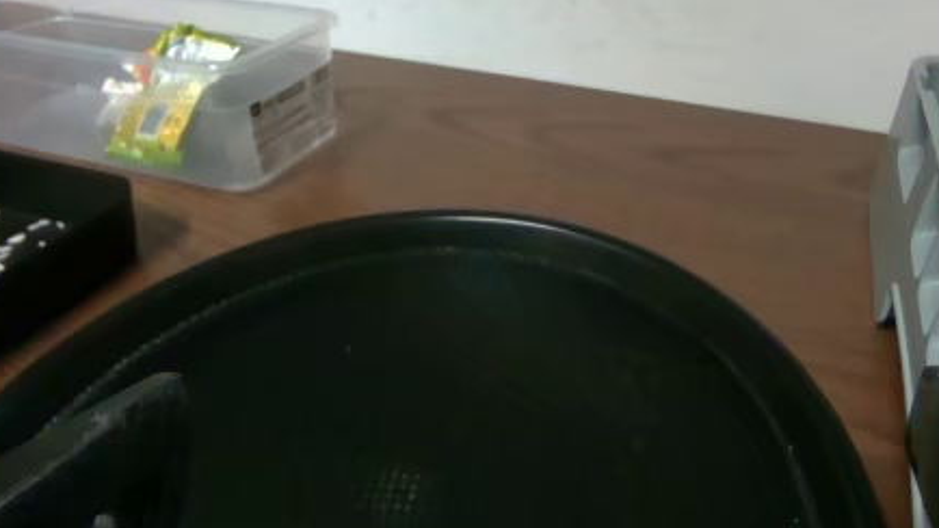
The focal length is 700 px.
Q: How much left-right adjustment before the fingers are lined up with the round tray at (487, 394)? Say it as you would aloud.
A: left by three centimetres
